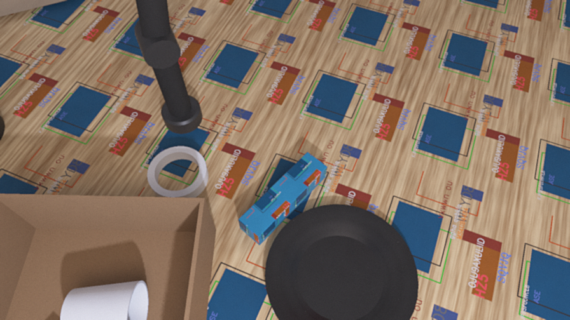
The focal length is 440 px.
Taking depth into account, the plate at pixel (340, 268) and the box at pixel (282, 198) are 142 millimetres apart.
The plate at pixel (340, 268) sits 677 millimetres from the camera.
The estimated distance from point (479, 278) to point (268, 265) is 328 millimetres.
Relative to the camera, the box at pixel (282, 198) sits at a depth of 700 millimetres.
Point (30, 296) and point (11, 237) are 94 millimetres apart.
The camera is separated from point (193, 126) by 799 millimetres.
Measured point to point, point (315, 176) and point (278, 62) are 300 millimetres apart.
Point (268, 265) has a depth from the camera of 665 millimetres.
